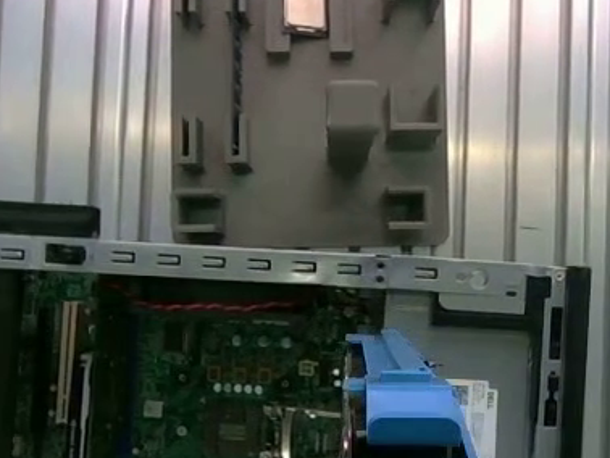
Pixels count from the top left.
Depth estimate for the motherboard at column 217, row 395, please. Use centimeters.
Maybe 47 centimeters.
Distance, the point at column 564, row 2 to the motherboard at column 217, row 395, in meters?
About 0.40 meters, straight-line.
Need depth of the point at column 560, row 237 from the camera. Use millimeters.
The camera is 484 millimeters from the point at column 560, row 237.
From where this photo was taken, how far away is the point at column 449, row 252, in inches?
The point at column 449, row 252 sits about 19 inches away.
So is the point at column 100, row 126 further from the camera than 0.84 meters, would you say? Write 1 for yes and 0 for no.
0
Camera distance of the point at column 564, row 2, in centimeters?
About 50 centimeters.
